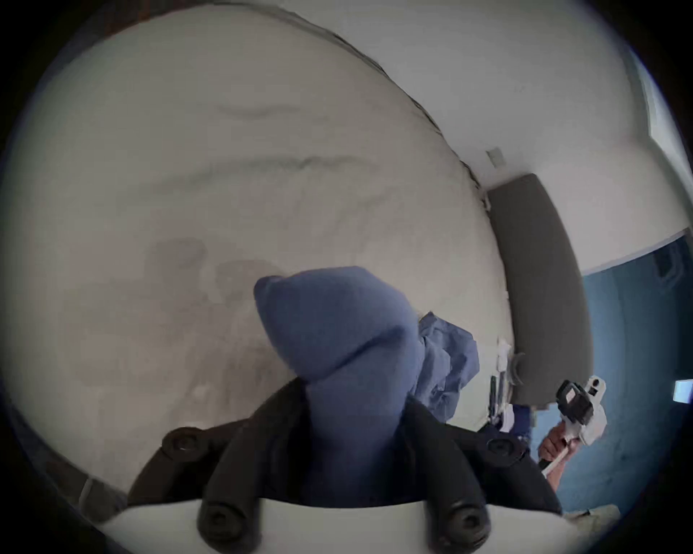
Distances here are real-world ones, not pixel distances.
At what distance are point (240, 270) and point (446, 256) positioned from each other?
1.348 feet

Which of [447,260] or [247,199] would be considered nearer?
[247,199]

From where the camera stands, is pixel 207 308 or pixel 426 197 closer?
pixel 207 308

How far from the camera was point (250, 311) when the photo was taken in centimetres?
15.3

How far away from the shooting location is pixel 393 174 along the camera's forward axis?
1.177ft

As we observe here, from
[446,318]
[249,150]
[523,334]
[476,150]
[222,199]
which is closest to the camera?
[222,199]

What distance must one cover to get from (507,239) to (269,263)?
4.774 feet

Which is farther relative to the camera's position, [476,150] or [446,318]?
[476,150]

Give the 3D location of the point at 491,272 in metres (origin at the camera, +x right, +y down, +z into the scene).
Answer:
(0.629, -0.025, 0.753)

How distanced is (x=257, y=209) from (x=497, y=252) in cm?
128.7

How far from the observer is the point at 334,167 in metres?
0.253

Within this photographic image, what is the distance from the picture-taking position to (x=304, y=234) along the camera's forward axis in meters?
0.201

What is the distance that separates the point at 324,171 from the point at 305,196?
0.056 meters

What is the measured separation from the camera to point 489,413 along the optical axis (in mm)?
493

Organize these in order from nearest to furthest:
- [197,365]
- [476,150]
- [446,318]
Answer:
[197,365]
[446,318]
[476,150]

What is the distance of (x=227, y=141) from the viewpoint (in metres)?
0.160

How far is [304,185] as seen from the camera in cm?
21.4

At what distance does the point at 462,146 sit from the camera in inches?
41.12

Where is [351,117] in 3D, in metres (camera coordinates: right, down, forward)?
(0.009, -0.314, 0.323)

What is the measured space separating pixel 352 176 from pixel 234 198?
0.569ft

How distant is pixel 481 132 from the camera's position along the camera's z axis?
90.2cm

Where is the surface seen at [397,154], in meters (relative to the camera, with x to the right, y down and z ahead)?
(0.115, -0.281, 0.404)

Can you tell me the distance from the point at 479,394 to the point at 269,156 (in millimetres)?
705
